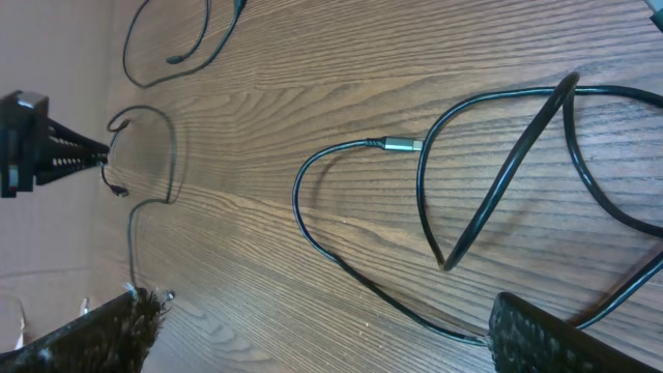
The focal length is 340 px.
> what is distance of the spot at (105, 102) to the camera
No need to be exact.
Approximately 72 cm.
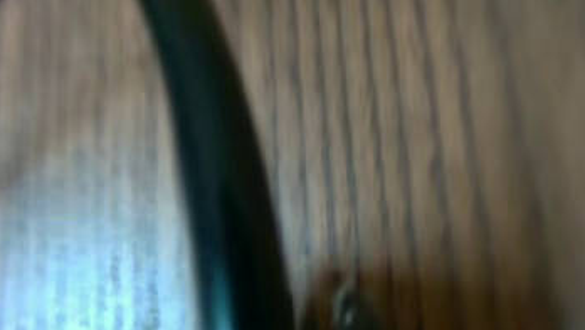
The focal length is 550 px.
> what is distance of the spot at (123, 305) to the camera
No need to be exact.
Approximately 11 cm.
